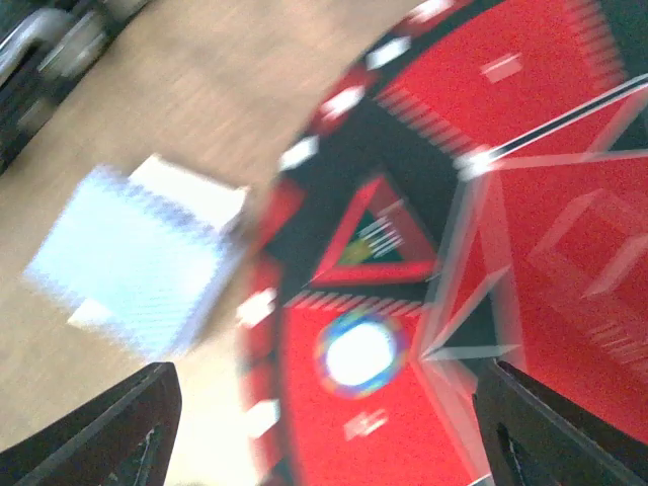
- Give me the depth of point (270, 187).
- It's roughly 238 millimetres from the lens.
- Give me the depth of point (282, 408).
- It's roughly 215 millimetres from the lens.
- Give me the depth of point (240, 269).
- It's roughly 230 millimetres from the lens.
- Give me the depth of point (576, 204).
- It's roughly 218 millimetres from the lens.
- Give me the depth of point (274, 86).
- It's roughly 249 millimetres from the lens.
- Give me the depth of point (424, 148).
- It's roughly 231 millimetres from the lens.
